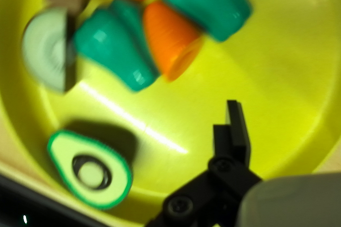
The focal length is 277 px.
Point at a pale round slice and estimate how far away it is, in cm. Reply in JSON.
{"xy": [46, 50], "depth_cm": 16.8}
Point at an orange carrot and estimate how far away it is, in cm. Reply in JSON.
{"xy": [168, 36], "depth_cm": 16.6}
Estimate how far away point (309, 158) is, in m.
0.230
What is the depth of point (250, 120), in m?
0.225
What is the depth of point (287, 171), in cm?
23.9
